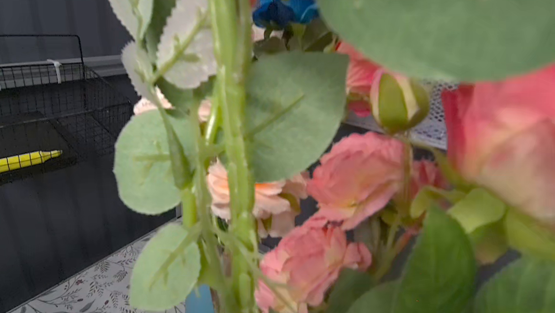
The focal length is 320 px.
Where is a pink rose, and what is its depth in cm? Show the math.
Position in the image: (312, 254)
Edge pixels: (274, 248), (323, 300)
Apparent span = √((323 − 274)² + (300 − 248)²) = 71 px
Physical span ≈ 3.5 cm
Distance = focal length × physical span ÷ apparent span = 320 × 3.5 ÷ 71 = 15.8 cm
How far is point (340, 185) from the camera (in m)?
0.172
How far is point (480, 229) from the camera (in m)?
0.107
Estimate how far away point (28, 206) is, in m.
0.600
